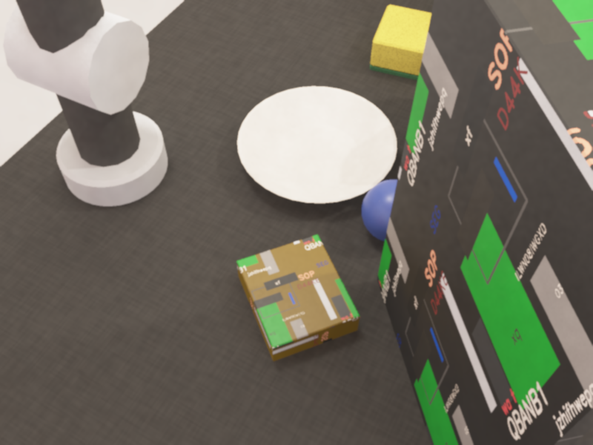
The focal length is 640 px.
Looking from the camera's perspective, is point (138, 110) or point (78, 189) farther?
point (138, 110)

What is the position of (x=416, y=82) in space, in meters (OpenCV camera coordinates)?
(0.129, -0.151, 0.688)

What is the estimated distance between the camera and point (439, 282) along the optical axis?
38.3 cm

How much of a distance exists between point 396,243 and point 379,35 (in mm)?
301

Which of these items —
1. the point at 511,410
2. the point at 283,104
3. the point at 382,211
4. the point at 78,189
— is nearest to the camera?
the point at 511,410

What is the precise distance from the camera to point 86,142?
54.5 centimetres

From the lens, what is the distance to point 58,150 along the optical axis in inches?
22.92

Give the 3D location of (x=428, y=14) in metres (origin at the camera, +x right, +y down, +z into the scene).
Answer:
(0.144, -0.226, 0.696)

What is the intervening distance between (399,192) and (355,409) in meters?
0.166

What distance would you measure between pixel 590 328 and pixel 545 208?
4.8cm

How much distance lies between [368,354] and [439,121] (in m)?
0.224

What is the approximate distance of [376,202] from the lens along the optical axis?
53.1 centimetres

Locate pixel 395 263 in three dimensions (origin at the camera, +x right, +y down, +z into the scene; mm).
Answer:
(74, 31, 475)

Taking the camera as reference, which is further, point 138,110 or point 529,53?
point 138,110

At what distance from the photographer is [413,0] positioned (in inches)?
30.56

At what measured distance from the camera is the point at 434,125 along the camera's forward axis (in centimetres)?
35.1

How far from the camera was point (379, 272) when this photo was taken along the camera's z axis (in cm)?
52.6

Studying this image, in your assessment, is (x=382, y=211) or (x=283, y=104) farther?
(x=283, y=104)

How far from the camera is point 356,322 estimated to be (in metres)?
0.500

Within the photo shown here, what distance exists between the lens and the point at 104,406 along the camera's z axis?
47.5 centimetres

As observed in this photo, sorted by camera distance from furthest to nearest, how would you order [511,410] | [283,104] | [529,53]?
[283,104], [511,410], [529,53]

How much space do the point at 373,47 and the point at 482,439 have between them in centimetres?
44.3
